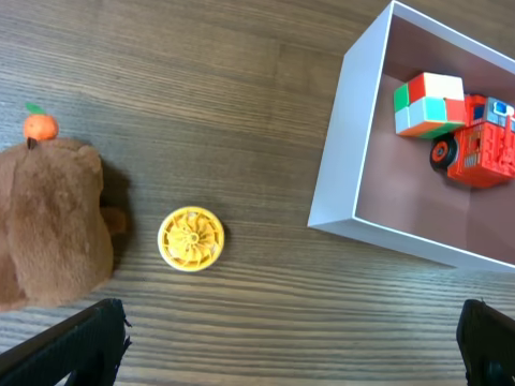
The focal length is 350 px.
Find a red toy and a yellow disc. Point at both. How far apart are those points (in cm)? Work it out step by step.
Red toy: at (475, 151), depth ≈ 33.2 cm
Yellow disc: at (191, 229), depth ≈ 27.2 cm
Difference across the image ≈ 26.3 cm
Depth difference = 33.2 − 27.2 = 6.0 cm
Total distance = √(difference across the image² + depth difference²) = √(26.3² + 6.0²) = 27.0 cm
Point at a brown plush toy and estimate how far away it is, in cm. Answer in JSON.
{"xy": [37, 226], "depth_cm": 19.3}
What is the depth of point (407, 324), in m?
0.351
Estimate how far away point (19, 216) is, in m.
0.191
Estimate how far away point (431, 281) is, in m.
0.367
